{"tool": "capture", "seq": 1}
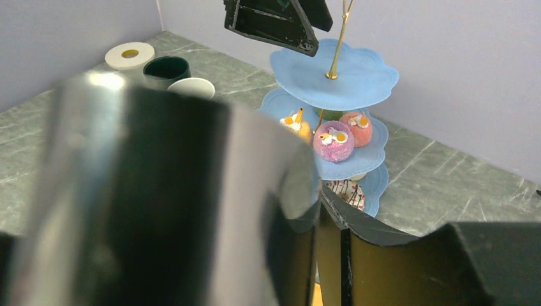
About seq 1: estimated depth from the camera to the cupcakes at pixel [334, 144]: 0.360 m
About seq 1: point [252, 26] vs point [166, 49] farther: point [166, 49]
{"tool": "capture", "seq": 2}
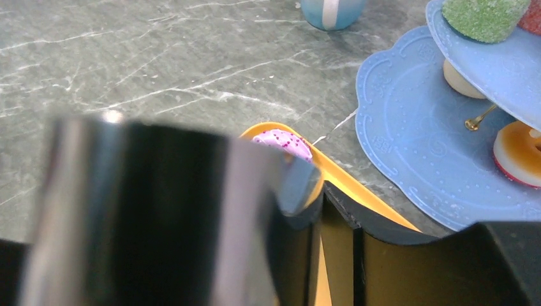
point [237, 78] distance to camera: 0.337 m
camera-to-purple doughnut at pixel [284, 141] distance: 0.258 m
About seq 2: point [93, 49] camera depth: 0.364 m
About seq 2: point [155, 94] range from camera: 0.329 m
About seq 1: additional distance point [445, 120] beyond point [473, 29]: 0.107 m
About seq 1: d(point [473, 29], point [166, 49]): 0.697 m
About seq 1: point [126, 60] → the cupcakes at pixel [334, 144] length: 0.608 m
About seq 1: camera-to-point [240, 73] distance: 0.691 m
